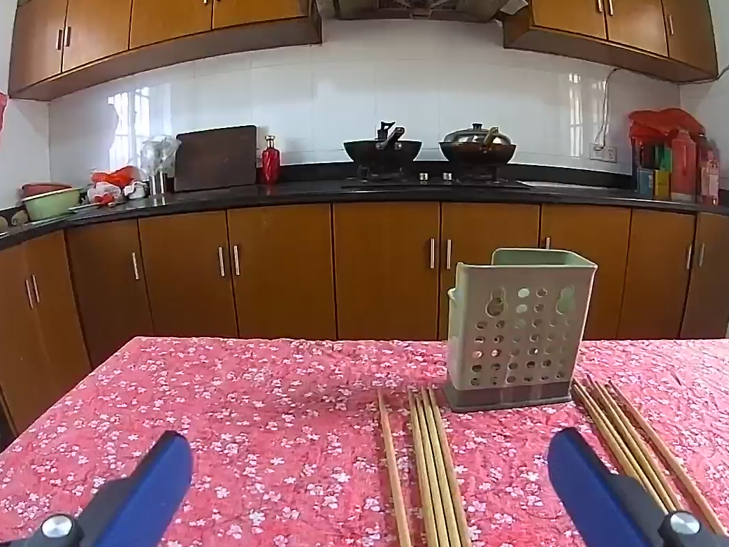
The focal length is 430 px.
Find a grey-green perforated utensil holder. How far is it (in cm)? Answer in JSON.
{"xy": [515, 312], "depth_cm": 36.7}
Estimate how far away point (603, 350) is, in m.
0.517
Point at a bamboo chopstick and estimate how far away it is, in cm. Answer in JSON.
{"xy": [387, 435], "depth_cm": 36.2}
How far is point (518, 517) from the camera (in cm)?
26.5
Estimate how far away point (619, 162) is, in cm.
195.0
